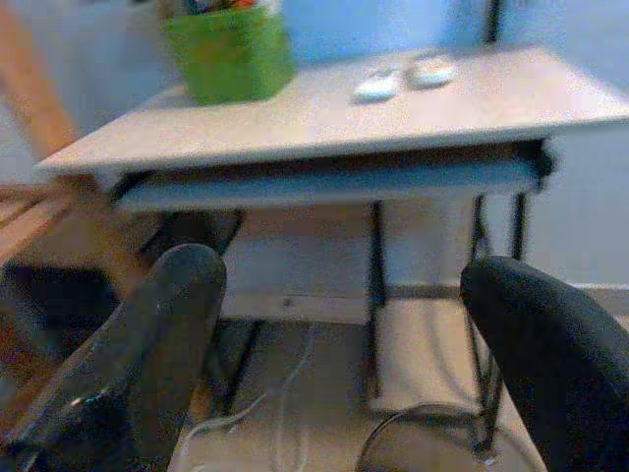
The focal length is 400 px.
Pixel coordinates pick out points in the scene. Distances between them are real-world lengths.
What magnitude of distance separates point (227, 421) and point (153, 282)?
91.8 centimetres

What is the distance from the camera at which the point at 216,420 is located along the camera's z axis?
2.904 ft

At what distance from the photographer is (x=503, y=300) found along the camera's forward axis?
0.085 metres

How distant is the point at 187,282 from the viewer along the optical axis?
0.081 m

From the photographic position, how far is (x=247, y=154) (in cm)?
44.3

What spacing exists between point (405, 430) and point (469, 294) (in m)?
0.834

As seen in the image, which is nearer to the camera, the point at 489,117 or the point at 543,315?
the point at 543,315

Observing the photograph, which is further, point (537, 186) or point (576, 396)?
point (537, 186)

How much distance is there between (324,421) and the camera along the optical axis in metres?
0.879

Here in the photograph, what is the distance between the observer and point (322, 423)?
875 millimetres

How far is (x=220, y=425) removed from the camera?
2.894 feet

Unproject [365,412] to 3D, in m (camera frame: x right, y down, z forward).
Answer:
(0.104, 0.394, 0.887)

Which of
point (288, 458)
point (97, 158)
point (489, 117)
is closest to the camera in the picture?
point (489, 117)

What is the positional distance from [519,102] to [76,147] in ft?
1.757

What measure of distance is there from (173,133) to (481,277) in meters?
0.492

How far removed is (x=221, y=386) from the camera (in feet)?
2.915

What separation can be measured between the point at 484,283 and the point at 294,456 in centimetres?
86.5

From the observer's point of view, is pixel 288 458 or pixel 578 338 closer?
pixel 578 338

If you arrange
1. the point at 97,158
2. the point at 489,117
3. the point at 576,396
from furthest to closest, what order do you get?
the point at 97,158
the point at 489,117
the point at 576,396

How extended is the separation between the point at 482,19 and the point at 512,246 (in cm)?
39.4

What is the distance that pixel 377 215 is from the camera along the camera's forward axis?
88.4cm

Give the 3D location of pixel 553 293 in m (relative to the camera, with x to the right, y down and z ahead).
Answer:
(0.044, 0.011, 0.075)

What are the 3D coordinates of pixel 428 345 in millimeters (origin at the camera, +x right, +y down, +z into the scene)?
(262, 265, 960)
